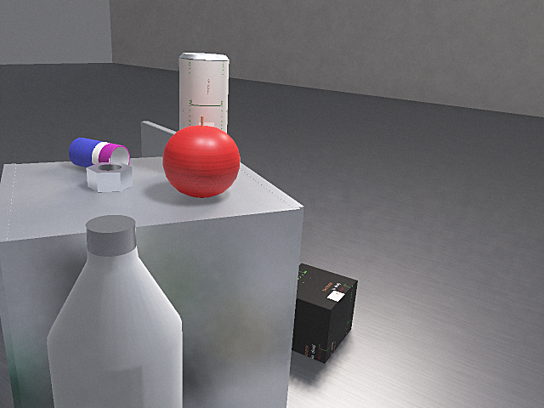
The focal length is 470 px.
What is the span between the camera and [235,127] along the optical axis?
2.25m

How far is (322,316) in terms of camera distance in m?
0.64

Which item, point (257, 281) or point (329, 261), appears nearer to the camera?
point (257, 281)

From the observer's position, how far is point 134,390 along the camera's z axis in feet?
0.97

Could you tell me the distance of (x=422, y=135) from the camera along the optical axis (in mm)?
2355

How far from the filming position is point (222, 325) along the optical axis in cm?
47.0

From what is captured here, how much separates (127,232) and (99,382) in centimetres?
9.2

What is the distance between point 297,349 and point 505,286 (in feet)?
1.56

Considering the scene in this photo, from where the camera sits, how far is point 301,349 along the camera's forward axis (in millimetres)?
678

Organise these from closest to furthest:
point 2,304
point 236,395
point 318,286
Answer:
point 2,304 → point 236,395 → point 318,286

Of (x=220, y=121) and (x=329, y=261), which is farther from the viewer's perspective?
(x=329, y=261)

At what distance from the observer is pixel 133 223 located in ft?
0.99

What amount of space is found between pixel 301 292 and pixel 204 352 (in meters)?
0.23

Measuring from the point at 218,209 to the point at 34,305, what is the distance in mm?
173

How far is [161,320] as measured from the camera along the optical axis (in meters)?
0.31

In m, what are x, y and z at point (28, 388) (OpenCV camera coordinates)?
(-0.208, 0.158, 0.404)

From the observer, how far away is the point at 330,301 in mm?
654

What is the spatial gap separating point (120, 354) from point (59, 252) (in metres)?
0.13

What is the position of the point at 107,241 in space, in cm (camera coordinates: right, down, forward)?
(-10.0, 2.3, 28.8)

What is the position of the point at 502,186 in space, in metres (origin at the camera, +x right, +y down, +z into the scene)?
(0.766, -0.058, 1.572)

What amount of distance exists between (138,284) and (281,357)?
0.26 meters

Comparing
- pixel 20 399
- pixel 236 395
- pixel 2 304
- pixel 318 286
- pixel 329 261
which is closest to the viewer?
pixel 2 304

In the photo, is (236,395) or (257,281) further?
(236,395)
